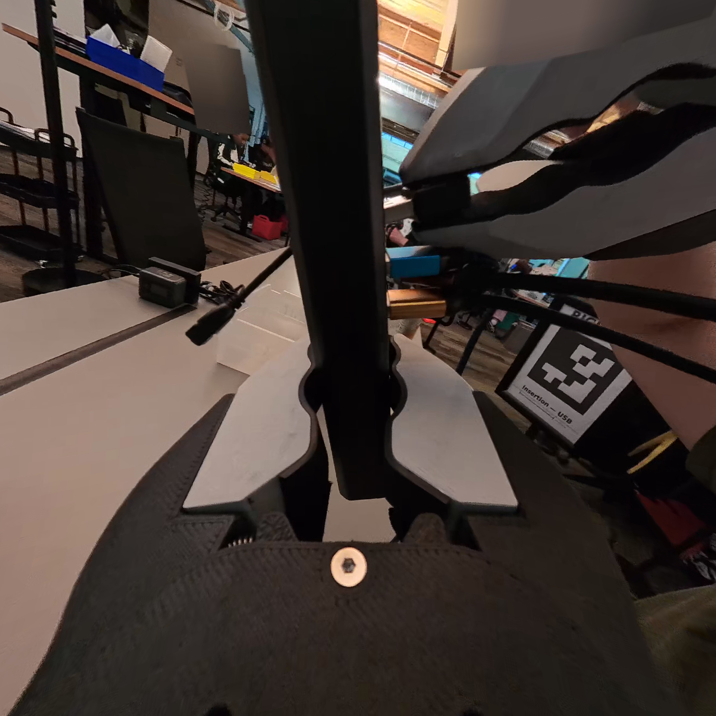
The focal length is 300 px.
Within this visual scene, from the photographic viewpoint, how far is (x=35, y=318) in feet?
1.520

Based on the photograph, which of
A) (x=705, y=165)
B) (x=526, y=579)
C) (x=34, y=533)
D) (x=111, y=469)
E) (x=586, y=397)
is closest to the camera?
(x=526, y=579)

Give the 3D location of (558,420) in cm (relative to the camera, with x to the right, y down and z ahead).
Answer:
(47.8, 15.0, 71.7)

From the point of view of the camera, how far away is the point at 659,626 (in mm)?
274

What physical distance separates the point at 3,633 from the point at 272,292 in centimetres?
57.2

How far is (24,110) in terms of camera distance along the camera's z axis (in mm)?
3472

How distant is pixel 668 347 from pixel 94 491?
560mm

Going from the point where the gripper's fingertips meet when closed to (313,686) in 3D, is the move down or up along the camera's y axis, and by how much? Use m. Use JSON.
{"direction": "down", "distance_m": 0.051}

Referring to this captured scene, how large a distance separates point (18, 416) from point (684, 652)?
66.5cm

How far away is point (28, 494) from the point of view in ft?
0.895

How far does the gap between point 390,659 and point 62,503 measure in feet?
1.230

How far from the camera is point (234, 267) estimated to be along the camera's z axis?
41.25 inches

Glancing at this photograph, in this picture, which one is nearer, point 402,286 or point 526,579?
point 526,579

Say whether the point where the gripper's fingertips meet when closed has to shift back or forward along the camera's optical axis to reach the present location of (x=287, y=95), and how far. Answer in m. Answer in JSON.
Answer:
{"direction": "back", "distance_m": 0.085}

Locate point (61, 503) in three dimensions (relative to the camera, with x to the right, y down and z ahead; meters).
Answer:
(-0.272, 0.134, 0.276)

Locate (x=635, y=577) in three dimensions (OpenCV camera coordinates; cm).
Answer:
(128.5, 101.4, 139.0)

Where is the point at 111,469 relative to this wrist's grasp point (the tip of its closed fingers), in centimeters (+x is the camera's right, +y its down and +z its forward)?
(-25.9, 12.7, 17.2)

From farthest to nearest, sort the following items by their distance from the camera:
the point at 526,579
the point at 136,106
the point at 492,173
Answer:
the point at 136,106 > the point at 492,173 > the point at 526,579

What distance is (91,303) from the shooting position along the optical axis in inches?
21.43

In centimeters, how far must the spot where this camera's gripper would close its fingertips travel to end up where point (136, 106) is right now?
259.3

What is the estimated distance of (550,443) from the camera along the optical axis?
7.040 feet

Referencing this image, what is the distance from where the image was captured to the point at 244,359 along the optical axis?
1.698 ft

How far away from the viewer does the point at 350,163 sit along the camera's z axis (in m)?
0.065

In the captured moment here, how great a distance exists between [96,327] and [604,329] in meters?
0.649

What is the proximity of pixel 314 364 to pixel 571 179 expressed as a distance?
92mm

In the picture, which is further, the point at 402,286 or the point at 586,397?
the point at 586,397

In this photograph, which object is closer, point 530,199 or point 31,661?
point 530,199
